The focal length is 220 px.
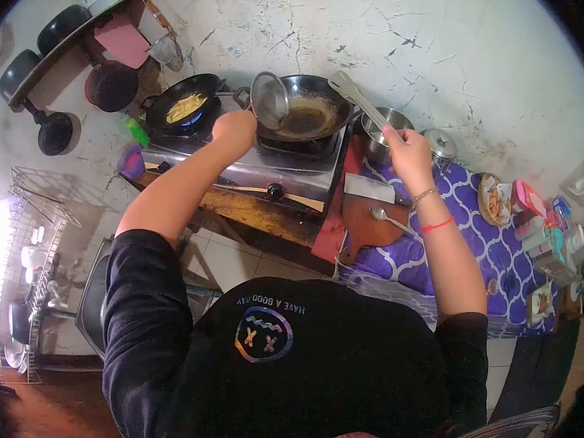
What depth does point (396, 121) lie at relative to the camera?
1.973 feet

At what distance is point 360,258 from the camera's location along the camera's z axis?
0.582 m

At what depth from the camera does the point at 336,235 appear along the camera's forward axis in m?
0.610

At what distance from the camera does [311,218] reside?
0.638 meters

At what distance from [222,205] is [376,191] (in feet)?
1.572

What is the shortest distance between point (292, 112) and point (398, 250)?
1.646 ft

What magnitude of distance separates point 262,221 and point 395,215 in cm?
39.0

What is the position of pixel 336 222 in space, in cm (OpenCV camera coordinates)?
(12.7, 1.0, 62.2)

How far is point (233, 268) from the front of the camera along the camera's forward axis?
4.749 feet

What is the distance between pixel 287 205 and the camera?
661 mm

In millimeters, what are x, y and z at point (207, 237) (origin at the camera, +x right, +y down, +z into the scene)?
(-626, 134, 1574)

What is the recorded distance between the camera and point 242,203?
26.85 inches

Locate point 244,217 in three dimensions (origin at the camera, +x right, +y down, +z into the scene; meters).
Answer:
(-0.143, -0.006, 0.663)

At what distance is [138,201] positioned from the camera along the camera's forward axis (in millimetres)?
236

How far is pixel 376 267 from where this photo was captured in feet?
1.879
